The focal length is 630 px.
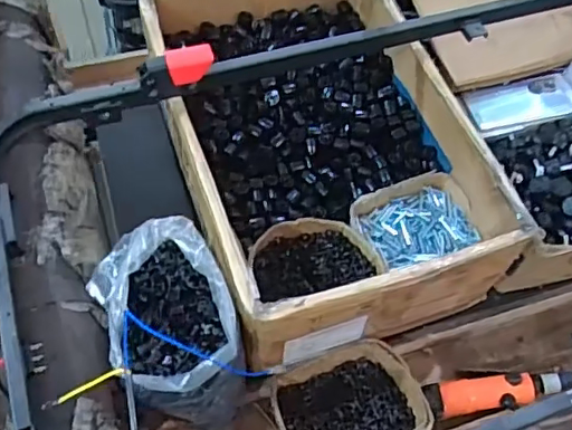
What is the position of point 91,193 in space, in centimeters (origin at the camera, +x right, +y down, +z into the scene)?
(-22.2, -2.4, 72.5)

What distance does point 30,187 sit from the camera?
68.8 centimetres

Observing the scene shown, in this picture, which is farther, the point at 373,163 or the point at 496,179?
the point at 373,163

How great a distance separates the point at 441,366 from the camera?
87.0 cm

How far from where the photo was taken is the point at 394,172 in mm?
893

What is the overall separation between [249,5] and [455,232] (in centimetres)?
46.1

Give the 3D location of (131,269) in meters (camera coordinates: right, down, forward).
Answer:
(-0.158, 0.056, 0.651)

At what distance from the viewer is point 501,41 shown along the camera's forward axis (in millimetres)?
994

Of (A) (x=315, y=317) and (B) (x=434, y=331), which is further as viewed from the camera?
(B) (x=434, y=331)

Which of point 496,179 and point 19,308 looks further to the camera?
point 496,179

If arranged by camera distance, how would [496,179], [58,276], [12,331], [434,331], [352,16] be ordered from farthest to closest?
[352,16] > [434,331] > [496,179] > [58,276] > [12,331]

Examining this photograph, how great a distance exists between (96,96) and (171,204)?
30.8 cm

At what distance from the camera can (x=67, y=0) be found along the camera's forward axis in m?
2.004

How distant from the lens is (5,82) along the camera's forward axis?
29.85 inches

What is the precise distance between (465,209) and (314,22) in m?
0.380

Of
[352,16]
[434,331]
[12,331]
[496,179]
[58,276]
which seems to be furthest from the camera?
[352,16]

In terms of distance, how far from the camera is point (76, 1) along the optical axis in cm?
202.6

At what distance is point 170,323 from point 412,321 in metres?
0.302

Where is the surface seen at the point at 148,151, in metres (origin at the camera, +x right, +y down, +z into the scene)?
(-0.215, -0.099, 0.987)

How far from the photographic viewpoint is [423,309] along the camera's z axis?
76.8 cm

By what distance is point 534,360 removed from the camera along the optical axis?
2.824 ft

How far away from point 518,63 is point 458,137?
0.790 ft

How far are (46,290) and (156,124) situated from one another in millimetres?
417
